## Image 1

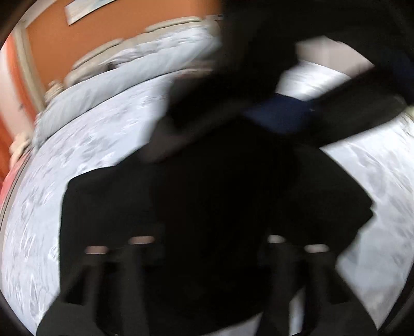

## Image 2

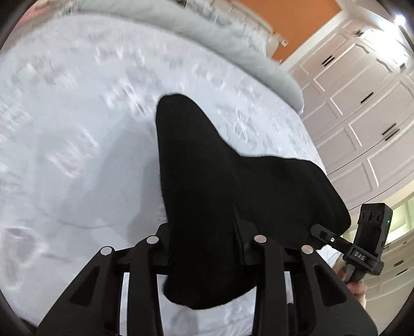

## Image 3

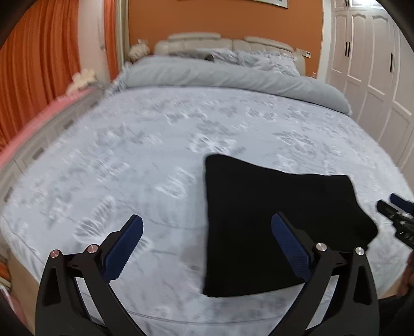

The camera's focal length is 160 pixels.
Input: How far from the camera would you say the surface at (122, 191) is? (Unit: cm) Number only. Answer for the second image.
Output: 18.2
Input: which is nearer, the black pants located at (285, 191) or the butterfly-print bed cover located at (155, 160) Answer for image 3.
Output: black pants
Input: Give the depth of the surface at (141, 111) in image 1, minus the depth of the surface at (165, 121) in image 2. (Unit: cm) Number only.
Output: 23.1
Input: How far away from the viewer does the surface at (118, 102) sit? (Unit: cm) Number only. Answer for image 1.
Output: 54.8
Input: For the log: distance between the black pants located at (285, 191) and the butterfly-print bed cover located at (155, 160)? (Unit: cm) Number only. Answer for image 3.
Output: 28.4
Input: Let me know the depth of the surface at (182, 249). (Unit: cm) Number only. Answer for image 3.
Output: 21.2
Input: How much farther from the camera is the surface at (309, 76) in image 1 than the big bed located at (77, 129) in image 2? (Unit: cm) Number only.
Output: 22.6
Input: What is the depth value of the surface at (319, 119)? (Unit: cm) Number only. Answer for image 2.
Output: 138.7
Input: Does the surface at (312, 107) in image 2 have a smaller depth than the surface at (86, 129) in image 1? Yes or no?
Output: no
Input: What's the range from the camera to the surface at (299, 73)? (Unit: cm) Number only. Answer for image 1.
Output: 42.1
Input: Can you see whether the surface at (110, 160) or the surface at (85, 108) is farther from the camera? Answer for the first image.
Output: surface at (85, 108)
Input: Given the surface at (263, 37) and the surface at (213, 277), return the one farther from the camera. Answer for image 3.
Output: surface at (263, 37)
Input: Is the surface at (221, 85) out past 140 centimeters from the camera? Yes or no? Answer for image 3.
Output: no
